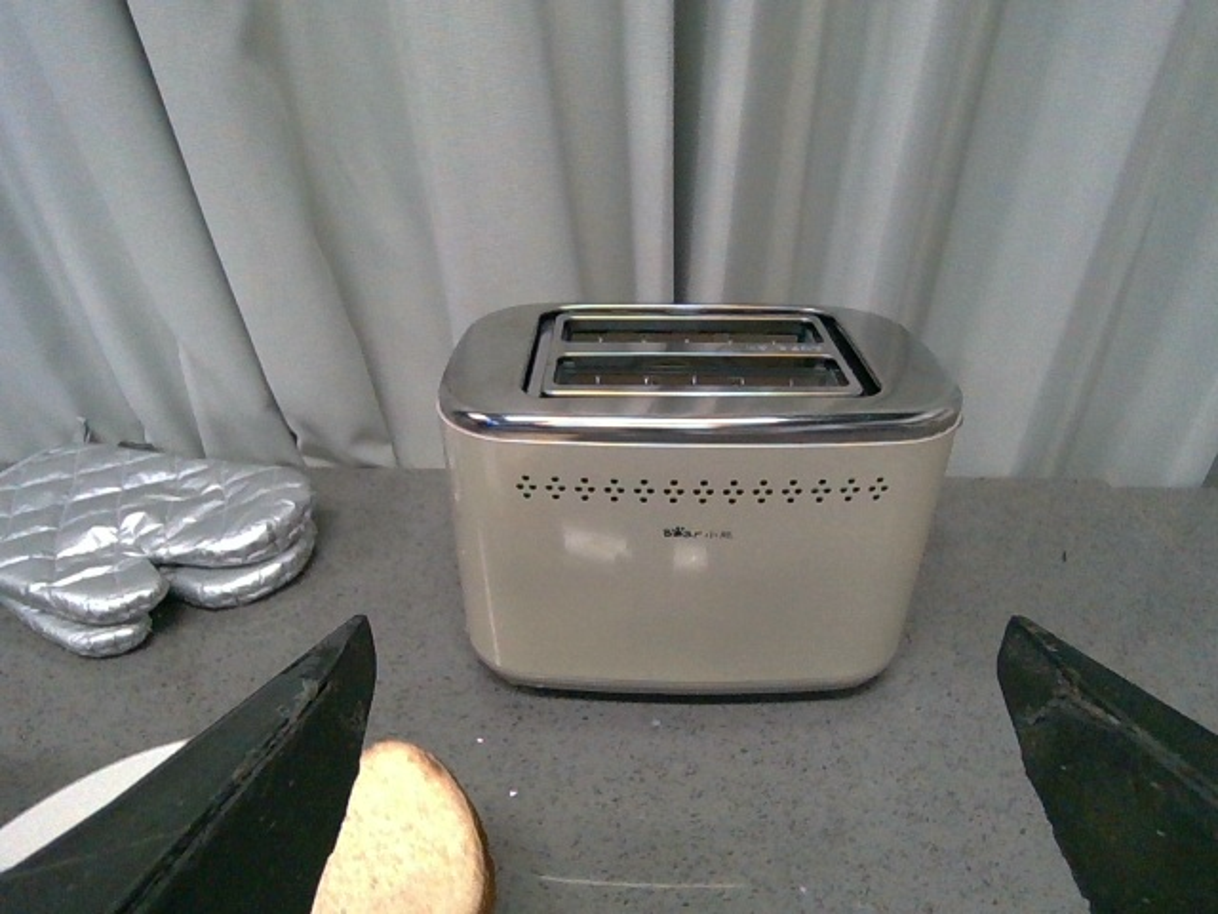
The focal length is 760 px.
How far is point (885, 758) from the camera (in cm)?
39.2
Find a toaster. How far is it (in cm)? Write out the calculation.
Location: (695, 486)
Opposite edges: (453, 498), (935, 498)
Size in the image = 935 - 453 = 482 px
Real size: about 22.8 cm
Distance = focal length * real size / size in the image = 760 * 22.8 / 482 = 36.0 cm
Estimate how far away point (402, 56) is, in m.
0.48
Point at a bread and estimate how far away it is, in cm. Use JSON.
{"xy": [412, 852], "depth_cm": 28.2}
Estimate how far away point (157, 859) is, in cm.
6.0
